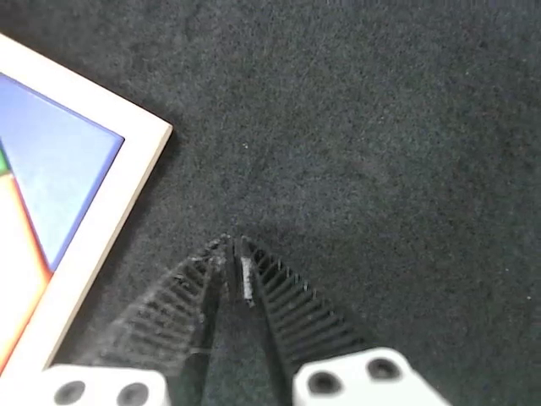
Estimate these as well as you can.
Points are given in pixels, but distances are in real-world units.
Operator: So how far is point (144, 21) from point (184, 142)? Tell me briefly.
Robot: About 1.6 inches, straight-line.
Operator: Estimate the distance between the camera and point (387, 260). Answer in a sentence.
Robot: The depth is 5.4 inches.
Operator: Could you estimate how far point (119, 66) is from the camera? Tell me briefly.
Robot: Approximately 4.9 inches.
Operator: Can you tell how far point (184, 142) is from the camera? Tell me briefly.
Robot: About 5.0 inches.
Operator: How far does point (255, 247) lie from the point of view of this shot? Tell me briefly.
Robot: Looks like 4.8 inches.
